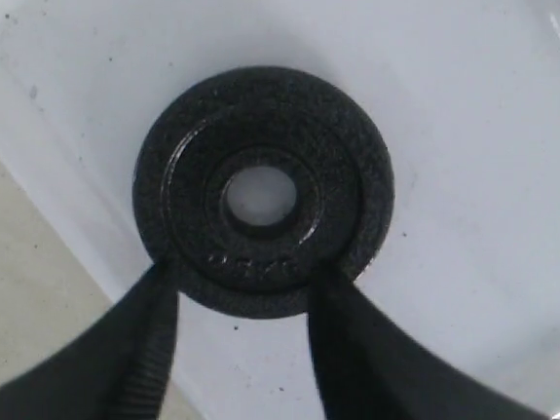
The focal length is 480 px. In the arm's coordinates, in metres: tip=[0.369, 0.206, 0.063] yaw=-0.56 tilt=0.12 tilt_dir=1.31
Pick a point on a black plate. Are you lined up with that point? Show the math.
Black plate: pixel (326, 147)
Going straight down, the gripper lands at: (249, 210)
Error right in the picture ≈ 0.026 m
Error up in the picture ≈ 0.027 m
Picture right, in the arm's axes = (cos(yaw), sin(yaw)) = (cos(-0.56), sin(-0.56)) = (0.847, -0.531)
Picture up, in the arm's axes = (-sin(yaw), cos(yaw)) = (0.531, 0.847)
Move = error right × picture right + error up × picture up = 0.026 × (0.847, -0.531) + 0.027 × (0.531, 0.847) = (0.036, 0.009) m
New position = tip + move = (0.369, 0.206) + (0.036, 0.009) = (0.405, 0.215) m
Distance to move = √(0.036² + 0.009²) = 0.037 m
Lined up (within 0.02 m)? 0.037 ≥ 0.02, so no
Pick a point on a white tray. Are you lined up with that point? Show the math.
White tray: pixel (443, 60)
Going straight down, the gripper lands at: (249, 210)
Error right in the picture ≈ 0.066 m
Error up in the picture ≈ 0.057 m
Picture right, in the arm's axes = (cos(yaw), sin(yaw)) = (cos(-0.56), sin(-0.56)) = (0.847, -0.531)
Picture up, in the arm's axes = (-sin(yaw), cos(yaw)) = (0.531, 0.847)
Move = error right × picture right + error up × picture up = 0.066 × (0.847, -0.531) + 0.057 × (0.531, 0.847) = (0.086, 0.013) m
New position = tip + move = (0.369, 0.206) + (0.086, 0.013) = (0.455, 0.219) m
Distance to move = √(0.086² + 0.013²) = 0.087 m
Lined up (within 0.02 m)? 0.087 ≥ 0.02, so no
